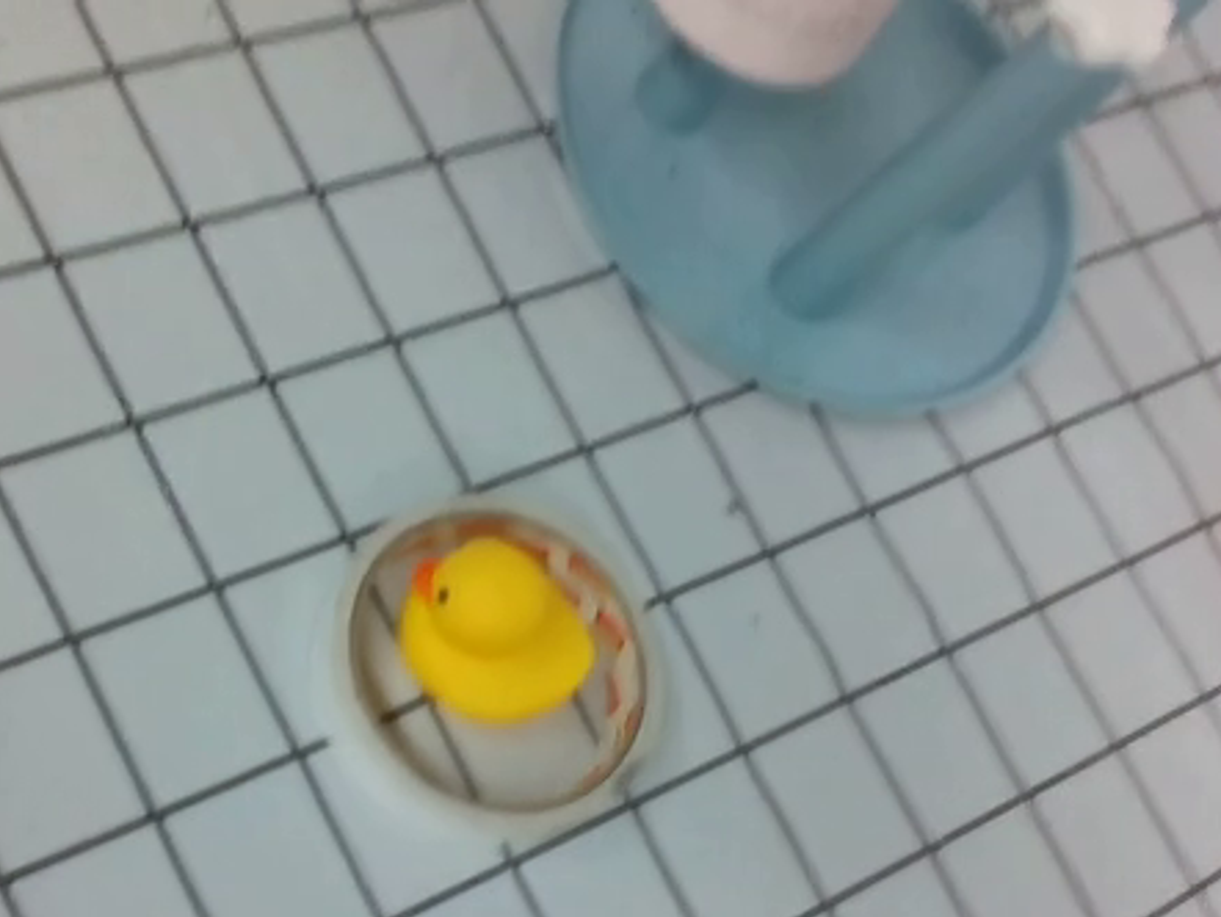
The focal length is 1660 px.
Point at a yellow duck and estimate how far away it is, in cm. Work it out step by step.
Location: (495, 642)
Opposite edges: (439, 560), (542, 714)
Apparent size = √((542 - 439)² + (714 - 560)²) = 185 px
Real size ≈ 4.8 cm
Depth = focal length × real size / apparent size = 1660 × 4.8 / 185 = 43.1 cm
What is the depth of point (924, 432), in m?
0.51
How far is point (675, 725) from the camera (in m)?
0.46
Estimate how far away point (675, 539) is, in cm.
47.3
